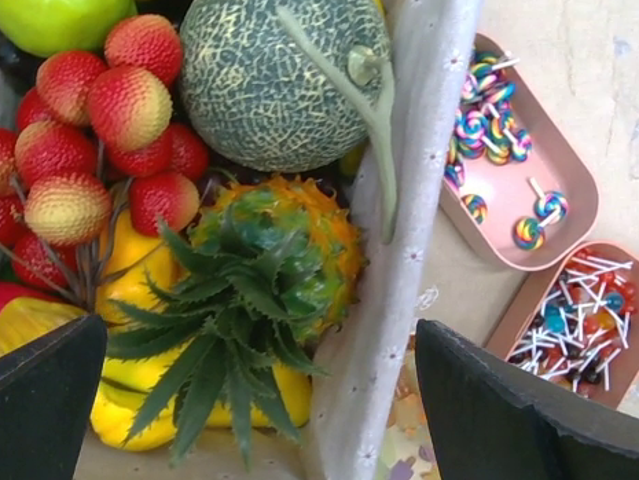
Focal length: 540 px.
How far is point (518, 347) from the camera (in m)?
0.42
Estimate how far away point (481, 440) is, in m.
0.10
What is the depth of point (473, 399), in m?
0.10
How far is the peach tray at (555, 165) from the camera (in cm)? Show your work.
Physical size ≈ 10.7 cm
Opposite edges: (453, 222), (565, 140)
Size in the image = sqrt((565 - 453)^2 + (222 - 140)^2) = 139 px
Depth = focal length * physical size / size in the image = 540 * 10.7 / 139 = 41.6 cm
